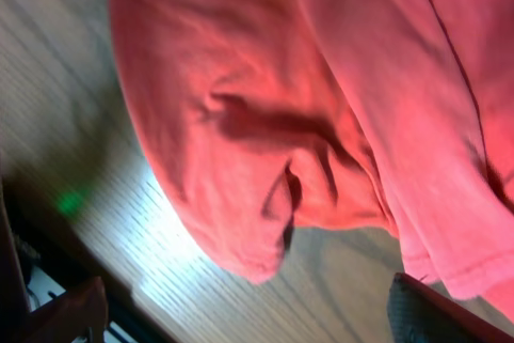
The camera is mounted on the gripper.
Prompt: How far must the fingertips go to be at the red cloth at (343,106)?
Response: Approx. 0.133 m

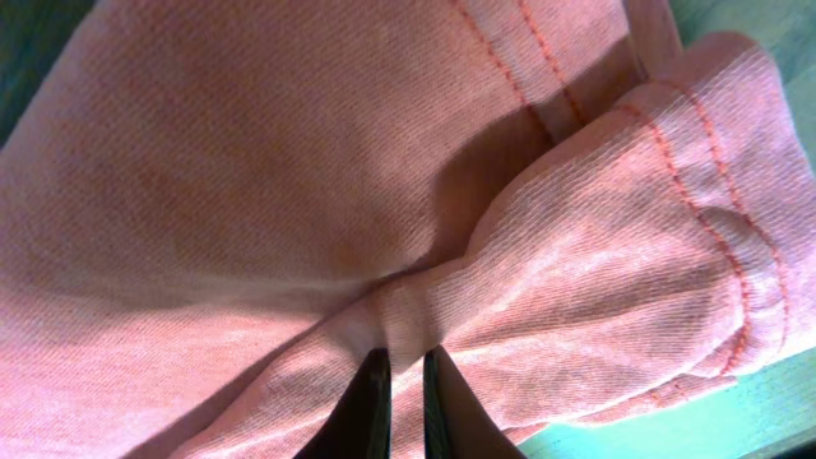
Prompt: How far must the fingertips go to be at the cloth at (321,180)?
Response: Approx. 0.050 m

